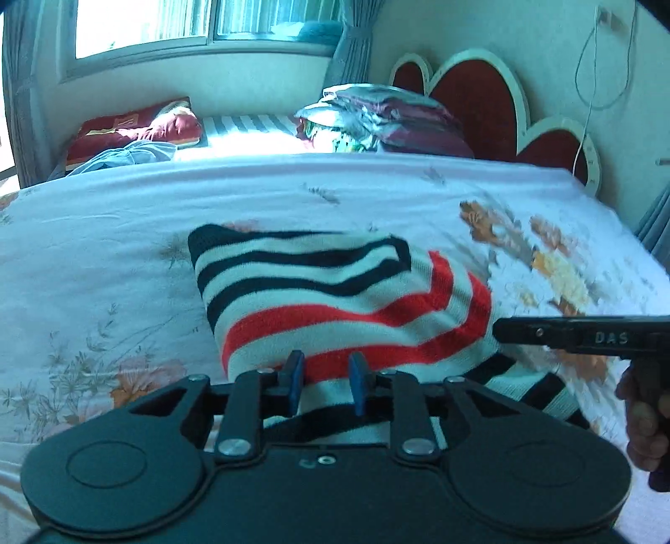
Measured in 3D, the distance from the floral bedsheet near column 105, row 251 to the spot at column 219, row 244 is 14.2cm.
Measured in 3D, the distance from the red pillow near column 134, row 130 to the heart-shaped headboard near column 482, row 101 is 159.8cm.
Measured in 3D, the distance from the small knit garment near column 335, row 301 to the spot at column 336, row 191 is 23.8cm.
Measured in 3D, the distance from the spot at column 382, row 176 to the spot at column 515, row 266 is 24.4cm.
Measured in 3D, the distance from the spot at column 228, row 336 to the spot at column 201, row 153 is 116.3cm.
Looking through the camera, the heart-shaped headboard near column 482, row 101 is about 116.5cm away.
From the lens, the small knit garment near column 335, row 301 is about 21.6cm away.
